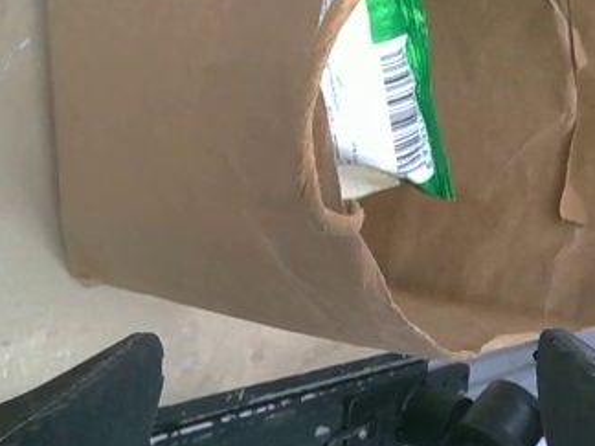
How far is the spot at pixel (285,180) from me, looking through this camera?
220 mm
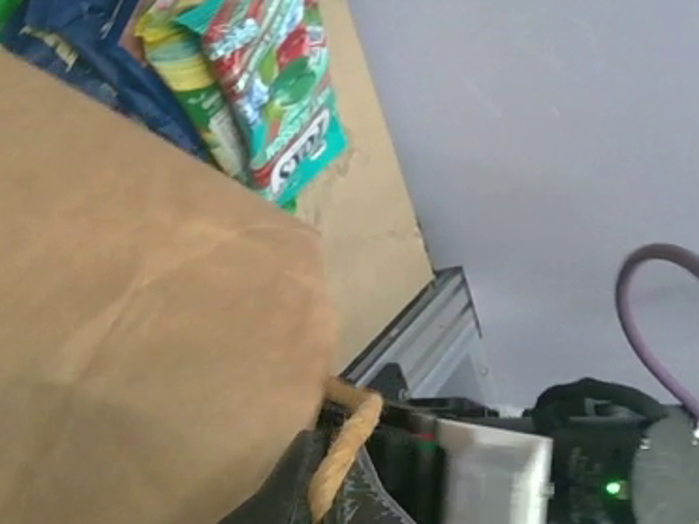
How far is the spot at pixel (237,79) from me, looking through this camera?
481 mm
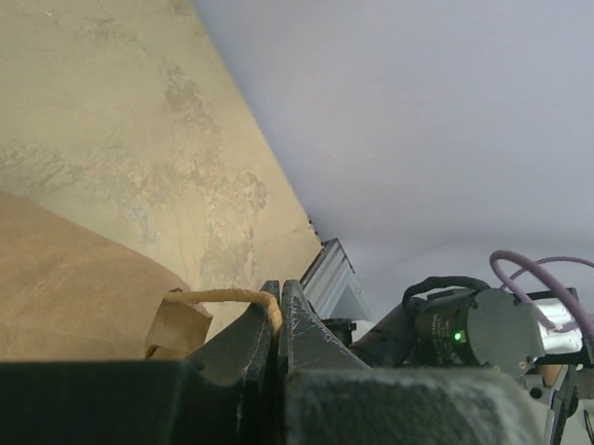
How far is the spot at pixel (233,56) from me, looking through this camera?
801 mm
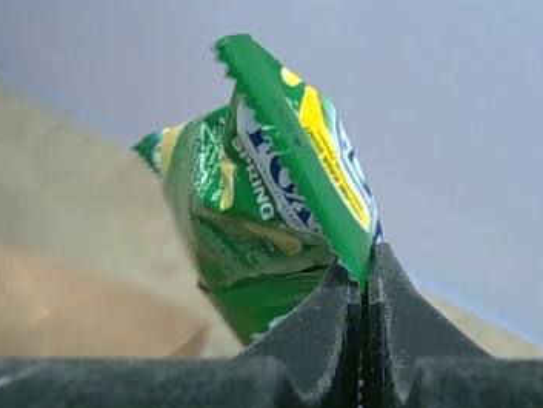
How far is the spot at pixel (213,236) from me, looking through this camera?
168 mm
